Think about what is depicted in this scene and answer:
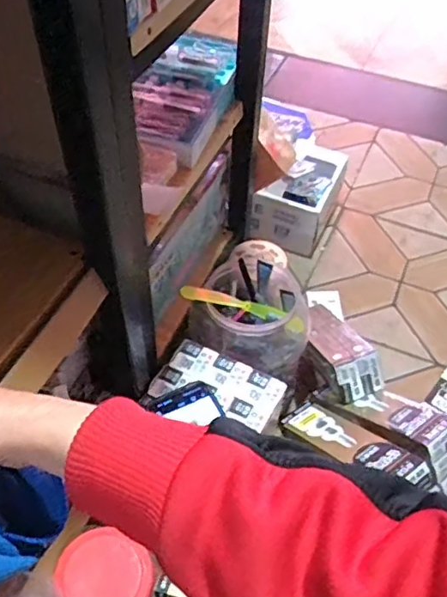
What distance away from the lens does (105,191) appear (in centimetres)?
44.2

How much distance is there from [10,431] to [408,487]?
0.21 m

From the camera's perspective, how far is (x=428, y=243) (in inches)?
42.91

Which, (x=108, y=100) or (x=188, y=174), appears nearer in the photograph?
(x=108, y=100)

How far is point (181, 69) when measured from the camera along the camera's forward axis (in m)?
0.77

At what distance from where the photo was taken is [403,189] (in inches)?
45.77

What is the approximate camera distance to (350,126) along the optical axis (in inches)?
52.89

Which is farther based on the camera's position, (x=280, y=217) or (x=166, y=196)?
(x=280, y=217)

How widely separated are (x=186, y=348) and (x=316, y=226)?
0.41 metres

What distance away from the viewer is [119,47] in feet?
1.40

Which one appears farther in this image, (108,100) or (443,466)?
(443,466)

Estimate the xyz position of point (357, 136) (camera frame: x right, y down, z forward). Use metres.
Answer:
(0.293, -0.354, 1.322)

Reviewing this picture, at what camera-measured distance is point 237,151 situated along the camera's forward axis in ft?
2.74

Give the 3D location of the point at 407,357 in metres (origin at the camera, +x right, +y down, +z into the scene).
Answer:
(0.285, 0.093, 0.918)

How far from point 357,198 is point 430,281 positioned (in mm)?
245

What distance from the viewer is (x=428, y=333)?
964 mm

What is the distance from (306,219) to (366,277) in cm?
15.4

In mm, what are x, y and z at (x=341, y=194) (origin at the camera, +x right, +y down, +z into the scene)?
(229, -202, 1170)

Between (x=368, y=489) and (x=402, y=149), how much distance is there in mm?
1141

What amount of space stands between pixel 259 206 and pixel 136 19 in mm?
597

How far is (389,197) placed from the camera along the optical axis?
1.16 metres

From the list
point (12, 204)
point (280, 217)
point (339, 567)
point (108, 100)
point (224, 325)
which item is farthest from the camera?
point (280, 217)

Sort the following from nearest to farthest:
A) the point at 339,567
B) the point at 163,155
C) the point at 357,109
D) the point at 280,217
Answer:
the point at 339,567, the point at 163,155, the point at 280,217, the point at 357,109
